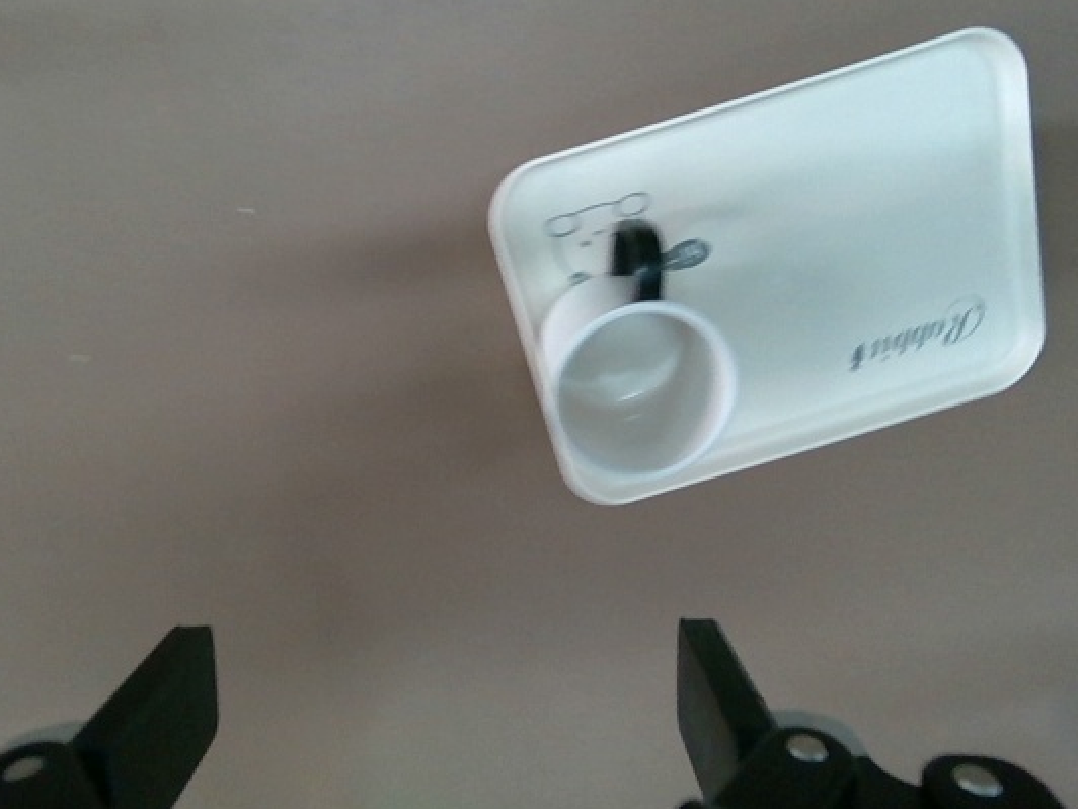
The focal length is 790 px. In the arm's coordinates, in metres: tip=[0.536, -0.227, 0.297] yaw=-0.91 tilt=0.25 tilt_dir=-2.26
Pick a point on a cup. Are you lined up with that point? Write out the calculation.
Cup: pixel (641, 374)
Going straight down, the gripper lands at: (450, 279)
Offset right in the image ≈ 0.113 m
Offset up in the image ≈ -0.062 m
Image right, in the arm's axes = (cos(yaw), sin(yaw)) = (cos(-0.91), sin(-0.91)) = (0.614, -0.790)
Image up, in the arm's axes = (-sin(yaw), cos(yaw)) = (0.790, 0.614)
Move = offset right × image right + offset up × image up = 0.113 × (0.614, -0.790) + (-0.062) × (0.790, 0.614) = (0.020, -0.127) m
Target = tip + move = (0.536, -0.227) + (0.020, -0.127) = (0.556, -0.354) m
Distance to move = √(0.020² + (-0.127)²) = 0.129 m
Lined up (within 0.02 m)? 0.129 ≥ 0.02, so no
